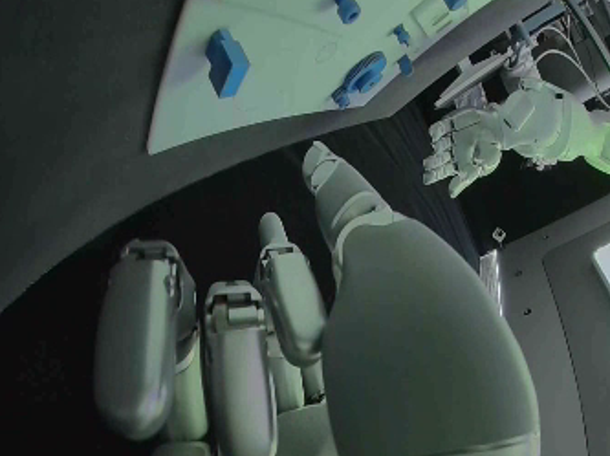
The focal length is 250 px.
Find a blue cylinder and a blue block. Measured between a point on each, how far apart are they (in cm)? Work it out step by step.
Blue cylinder: at (451, 0), depth ~ 11.9 cm
Blue block: at (229, 65), depth ~ 10.2 cm
Offset across the image ~ 13.9 cm
Depth offset = 11.9 - 10.2 = 1.7 cm
Distance = sqrt(offset across the image**2 + depth offset**2) = sqrt(13.9**2 + 1.7**2) = 14.0 cm
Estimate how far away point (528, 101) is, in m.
0.284
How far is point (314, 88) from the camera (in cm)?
24.9
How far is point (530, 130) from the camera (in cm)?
30.7
